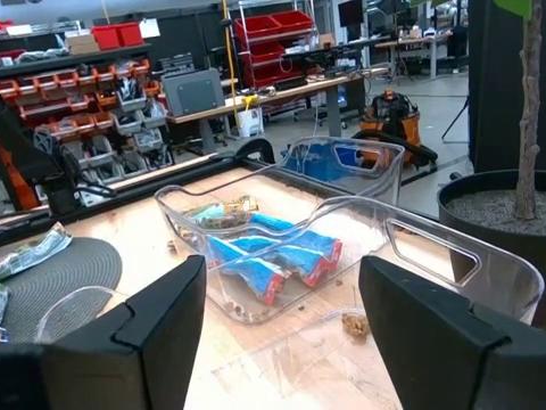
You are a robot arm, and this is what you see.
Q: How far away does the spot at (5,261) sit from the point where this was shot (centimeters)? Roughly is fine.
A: Approximately 47 centimeters
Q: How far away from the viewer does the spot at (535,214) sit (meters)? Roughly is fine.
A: Approximately 0.28 meters
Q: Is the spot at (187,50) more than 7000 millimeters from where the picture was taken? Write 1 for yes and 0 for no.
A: 0
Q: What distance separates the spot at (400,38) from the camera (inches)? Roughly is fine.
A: Approximately 230 inches
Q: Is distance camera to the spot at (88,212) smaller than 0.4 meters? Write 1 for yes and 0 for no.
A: 0
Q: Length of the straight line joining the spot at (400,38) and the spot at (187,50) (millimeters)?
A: Approximately 3331 millimeters
